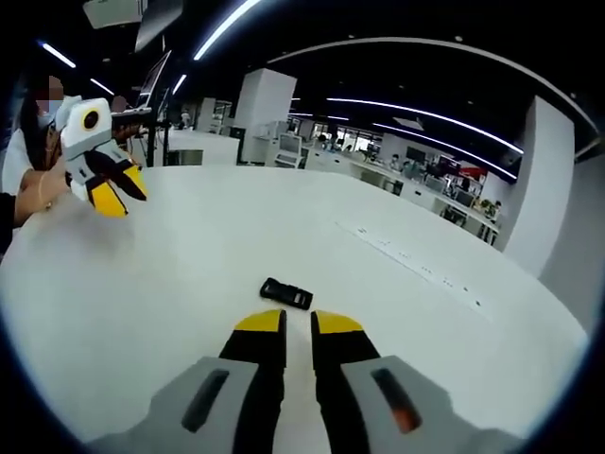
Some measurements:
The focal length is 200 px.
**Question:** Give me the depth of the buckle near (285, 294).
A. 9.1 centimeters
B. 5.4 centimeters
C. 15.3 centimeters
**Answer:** C. 15.3 centimeters

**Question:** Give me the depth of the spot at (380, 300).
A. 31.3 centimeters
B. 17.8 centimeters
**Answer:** B. 17.8 centimeters

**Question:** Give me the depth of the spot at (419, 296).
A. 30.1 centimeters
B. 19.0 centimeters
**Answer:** B. 19.0 centimeters

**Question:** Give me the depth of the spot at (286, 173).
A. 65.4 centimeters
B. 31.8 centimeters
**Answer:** A. 65.4 centimeters

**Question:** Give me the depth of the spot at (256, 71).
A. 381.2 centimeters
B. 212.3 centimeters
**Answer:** A. 381.2 centimeters

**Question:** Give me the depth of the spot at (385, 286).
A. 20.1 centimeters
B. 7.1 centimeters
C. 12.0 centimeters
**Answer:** A. 20.1 centimeters

